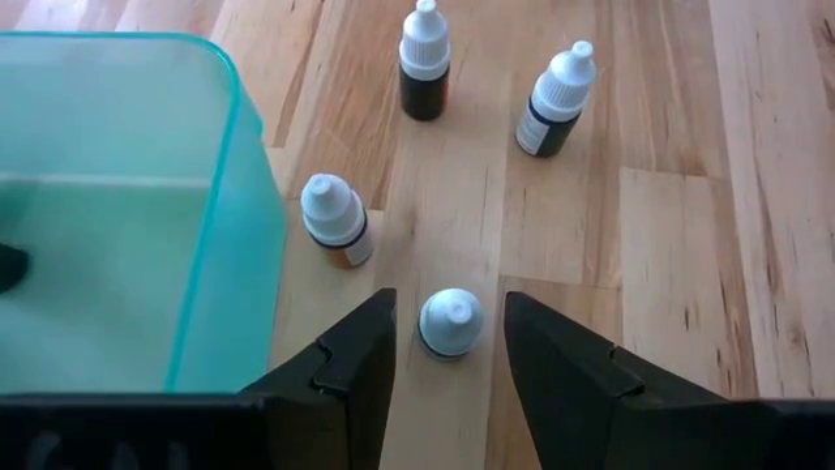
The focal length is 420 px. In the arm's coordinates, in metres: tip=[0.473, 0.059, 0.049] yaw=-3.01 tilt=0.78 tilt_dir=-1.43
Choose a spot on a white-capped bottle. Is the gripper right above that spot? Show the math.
White-capped bottle: pixel (449, 321)
Going straight down, the gripper lands at: (459, 313)
Error right in the picture ≈ -0.004 m
Error up in the picture ≈ -0.005 m
Picture right, in the arm's axes = (cos(yaw), sin(yaw)) = (cos(-3.01), sin(-3.01)) = (-0.991, -0.131)
Picture up, in the arm's axes = (-sin(yaw), cos(yaw)) = (0.131, -0.991)
Move = error right · picture right + error up · picture up = -0.004 · (-0.991, -0.131) + (-0.005) · (0.131, -0.991) = (0.003, 0.005) m
Goal = tip + move = (0.473, 0.059) + (0.003, 0.005) = (0.476, 0.064) m
Length of the move = √(0.003² + 0.005²) = 0.006 m
Lined up (within 0.02 m)? 0.006 < 0.02, so yes
